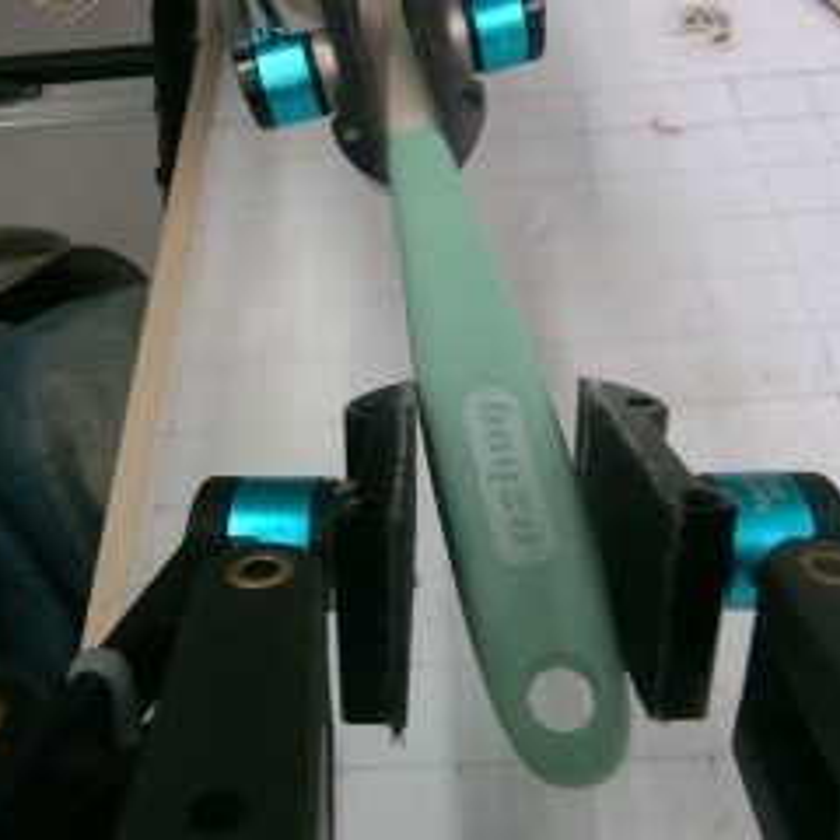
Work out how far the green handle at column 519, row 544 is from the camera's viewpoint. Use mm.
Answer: I'd say 80 millimeters.
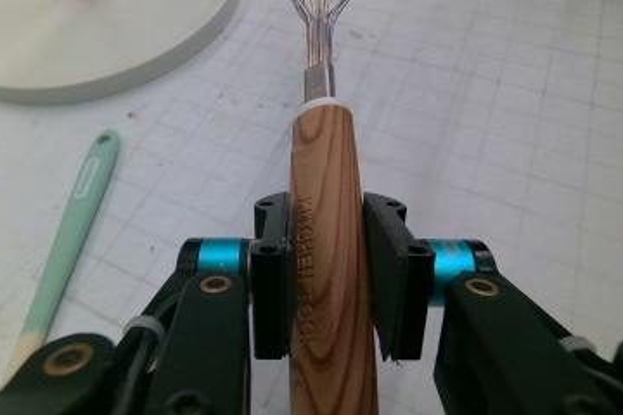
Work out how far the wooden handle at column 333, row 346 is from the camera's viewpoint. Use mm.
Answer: I'd say 74 millimeters.
